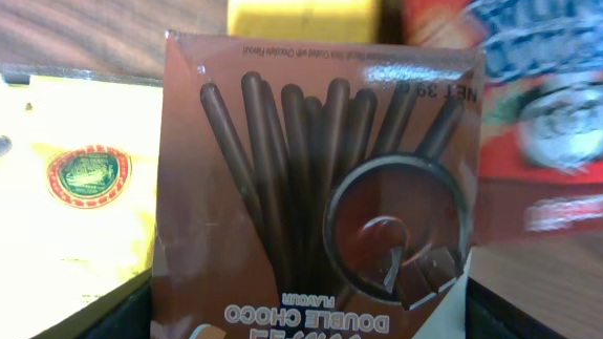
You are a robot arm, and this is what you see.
- the spot at column 238, row 4 distance from viewpoint: 114 millimetres.
- the spot at column 405, row 58 distance from viewpoint: 74 millimetres.
- the spot at column 500, row 326 distance from viewpoint: 65 millimetres.
- the spot at column 228, row 105 distance from viewpoint: 74 millimetres.
- the spot at column 117, row 197 distance from viewpoint: 132 millimetres.
- the spot at column 386, row 152 distance from viewpoint: 74 millimetres.
- 3D distance between the spot at column 238, row 4 and the spot at column 386, row 152: 77 millimetres.
- the spot at column 25, row 125 z-depth: 131 millimetres.
